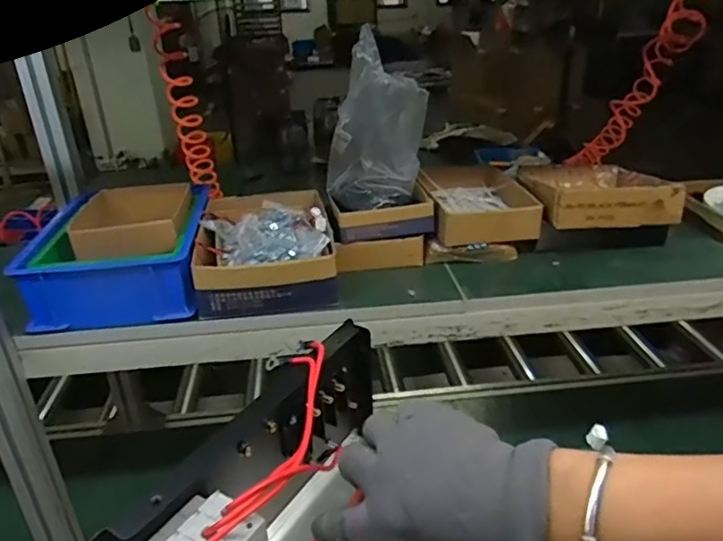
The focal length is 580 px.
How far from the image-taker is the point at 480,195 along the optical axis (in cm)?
91.9

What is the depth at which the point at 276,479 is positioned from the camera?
379 millimetres

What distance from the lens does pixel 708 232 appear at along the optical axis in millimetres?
861

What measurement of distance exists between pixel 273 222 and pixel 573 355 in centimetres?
86.9

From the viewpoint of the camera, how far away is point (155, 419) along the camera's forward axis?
3.757 ft

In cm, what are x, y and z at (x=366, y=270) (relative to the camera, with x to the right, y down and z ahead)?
(0.7, 0.1, 79.8)

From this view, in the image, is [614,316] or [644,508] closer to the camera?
[644,508]

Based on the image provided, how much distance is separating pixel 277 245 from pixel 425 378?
3.495 ft

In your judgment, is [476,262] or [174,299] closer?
[174,299]

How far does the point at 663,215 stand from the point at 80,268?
740 millimetres

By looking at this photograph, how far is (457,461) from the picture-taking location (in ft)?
1.076

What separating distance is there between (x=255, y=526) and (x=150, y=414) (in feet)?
2.828

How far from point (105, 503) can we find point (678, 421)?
1.058 meters

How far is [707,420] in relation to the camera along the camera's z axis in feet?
3.651

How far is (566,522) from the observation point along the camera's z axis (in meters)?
0.297

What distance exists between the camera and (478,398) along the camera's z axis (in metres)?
1.178

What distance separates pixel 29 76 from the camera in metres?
0.858

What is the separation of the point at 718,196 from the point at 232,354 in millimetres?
804

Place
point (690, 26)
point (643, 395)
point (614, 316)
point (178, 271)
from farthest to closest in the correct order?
1. point (690, 26)
2. point (643, 395)
3. point (614, 316)
4. point (178, 271)

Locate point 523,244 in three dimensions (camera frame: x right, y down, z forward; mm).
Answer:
(233, -38, 838)

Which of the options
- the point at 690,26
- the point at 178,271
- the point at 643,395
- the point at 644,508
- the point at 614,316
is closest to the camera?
the point at 644,508

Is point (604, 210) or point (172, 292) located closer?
point (172, 292)

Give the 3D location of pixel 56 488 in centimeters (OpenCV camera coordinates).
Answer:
(-40.1, 28.8, 76.5)
